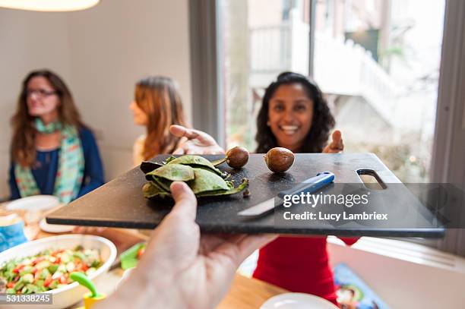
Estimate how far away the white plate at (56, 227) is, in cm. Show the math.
Edges: (38, 222), (72, 231)
Physical size ≈ 11.9 cm
Apparent size = √((72 - 38)² + (231 - 222)²) = 35 px
Focal length ≈ 340 px
Depth = focal length · physical size / apparent size = 340 · 11.9 / 35 = 115.6 cm
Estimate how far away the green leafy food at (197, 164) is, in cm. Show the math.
Edges: (167, 162), (222, 175)
Physical size ≈ 9.8 cm
Apparent size = √((222 - 167)² + (175 - 162)²) = 57 px
Depth = focal length · physical size / apparent size = 340 · 9.8 / 57 = 58.5 cm
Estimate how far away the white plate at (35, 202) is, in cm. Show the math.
Edges: (6, 204), (60, 203)
Physical size ≈ 24.2 cm
Apparent size = √((60 - 6)² + (204 - 203)²) = 54 px
Depth = focal length · physical size / apparent size = 340 · 24.2 / 54 = 152.4 cm
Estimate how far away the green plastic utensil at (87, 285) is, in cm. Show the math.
Edges: (73, 272), (99, 296)
Physical size ≈ 7.3 cm
Apparent size = √((99 - 73)² + (296 - 272)²) = 35 px
Depth = focal length · physical size / apparent size = 340 · 7.3 / 35 = 70.9 cm
